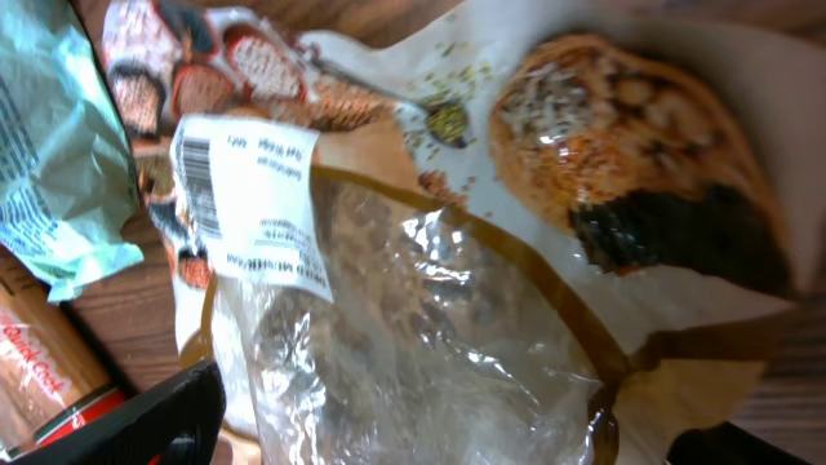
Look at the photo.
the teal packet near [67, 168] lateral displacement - Left 11 cm.
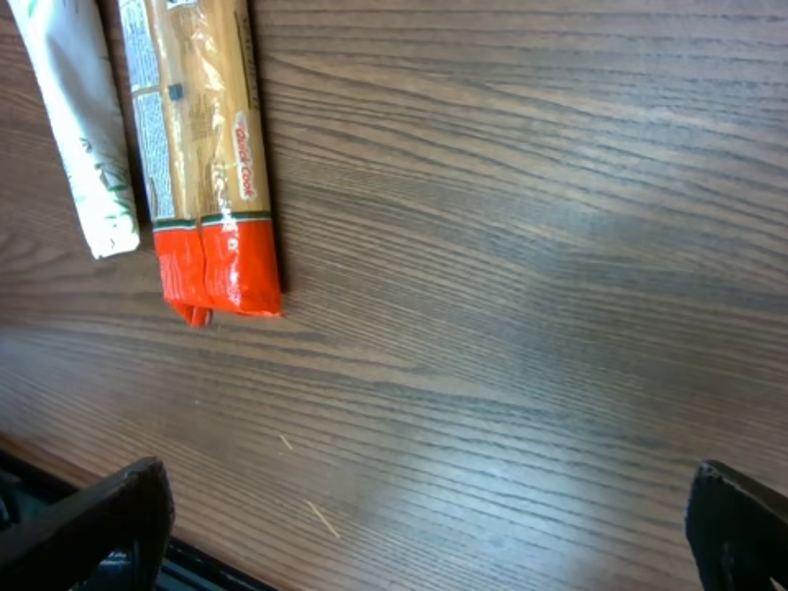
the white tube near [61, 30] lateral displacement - Left 23 cm.
